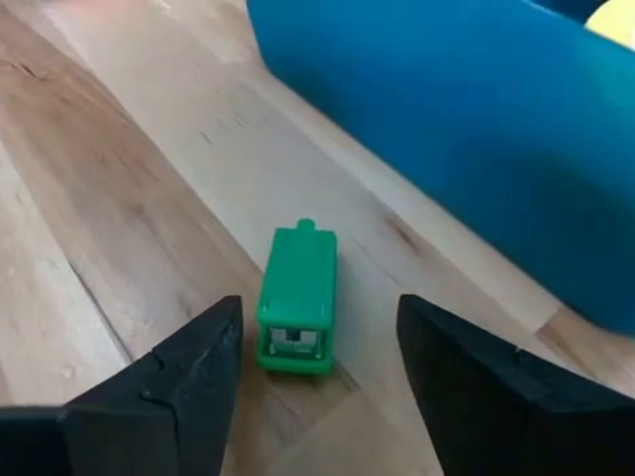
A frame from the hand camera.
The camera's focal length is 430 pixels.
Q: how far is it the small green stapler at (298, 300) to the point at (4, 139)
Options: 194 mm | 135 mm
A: 135 mm
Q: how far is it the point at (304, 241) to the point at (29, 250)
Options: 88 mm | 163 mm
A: 88 mm
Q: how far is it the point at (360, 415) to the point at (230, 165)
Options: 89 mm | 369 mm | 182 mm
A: 89 mm
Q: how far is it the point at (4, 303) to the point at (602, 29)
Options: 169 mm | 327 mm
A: 169 mm
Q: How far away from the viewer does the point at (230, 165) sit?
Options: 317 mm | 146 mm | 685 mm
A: 146 mm
